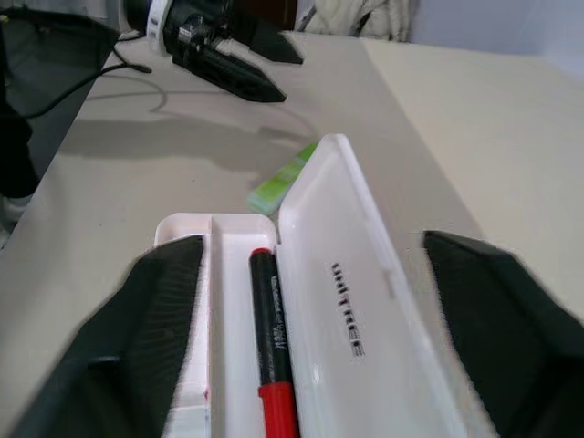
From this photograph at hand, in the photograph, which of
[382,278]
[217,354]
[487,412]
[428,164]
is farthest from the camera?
[428,164]

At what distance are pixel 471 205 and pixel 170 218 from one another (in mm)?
278

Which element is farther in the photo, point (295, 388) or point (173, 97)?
point (173, 97)

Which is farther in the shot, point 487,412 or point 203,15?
point 203,15

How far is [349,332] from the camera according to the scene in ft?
0.57

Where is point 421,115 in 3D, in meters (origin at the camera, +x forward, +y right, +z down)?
(0.461, 0.171, -0.132)

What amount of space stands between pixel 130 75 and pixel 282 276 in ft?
1.07

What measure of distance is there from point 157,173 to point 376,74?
370 millimetres

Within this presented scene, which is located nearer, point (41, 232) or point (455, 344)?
point (455, 344)

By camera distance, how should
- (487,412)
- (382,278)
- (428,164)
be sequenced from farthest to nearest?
(428,164) > (382,278) > (487,412)

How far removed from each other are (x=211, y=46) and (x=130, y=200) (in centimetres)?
13.4

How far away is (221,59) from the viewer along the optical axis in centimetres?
26.3

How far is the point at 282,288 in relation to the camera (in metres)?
0.24

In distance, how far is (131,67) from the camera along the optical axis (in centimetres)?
43.1

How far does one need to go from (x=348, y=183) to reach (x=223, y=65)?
5.64 inches

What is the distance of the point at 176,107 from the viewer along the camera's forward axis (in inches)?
15.11

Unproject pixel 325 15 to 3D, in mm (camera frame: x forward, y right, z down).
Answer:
(1062, 111, -600)

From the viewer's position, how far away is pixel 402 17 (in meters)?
1.10

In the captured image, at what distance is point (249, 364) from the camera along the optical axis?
217 mm

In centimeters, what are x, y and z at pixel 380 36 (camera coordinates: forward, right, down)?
(110.9, 28.9, -56.1)

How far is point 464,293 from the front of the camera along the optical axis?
0.264ft

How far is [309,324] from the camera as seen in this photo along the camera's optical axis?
21.4cm

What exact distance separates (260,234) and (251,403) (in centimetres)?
11.8
